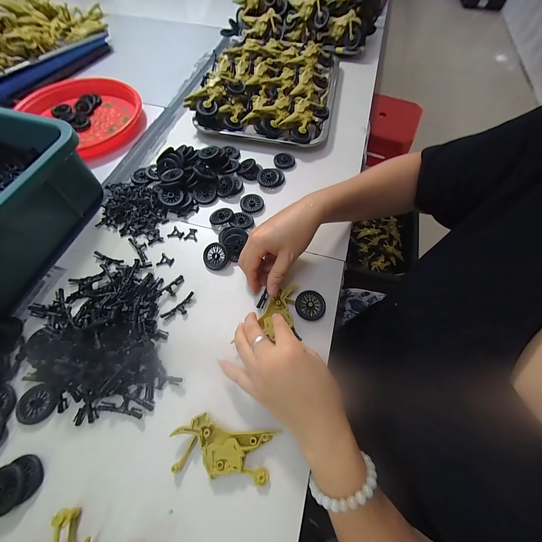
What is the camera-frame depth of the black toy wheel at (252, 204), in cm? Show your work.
Edge pixels: (239, 204), (264, 204)
Physical span parallel to the image plane ≈ 4.0 cm
Span in the image = 264 − 239 = 25 px
Focal length ≈ 230 px
Distance = focal length × physical span ÷ span in the image = 230 × 4.0 ÷ 25 = 36.8 cm
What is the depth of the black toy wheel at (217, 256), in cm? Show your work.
Edge pixels: (215, 242), (215, 271)
Physical span parallel to the image plane ≈ 4.1 cm
Span in the image = 271 − 242 = 29 px
Distance = focal length × physical span ÷ span in the image = 230 × 4.1 ÷ 29 = 32.5 cm
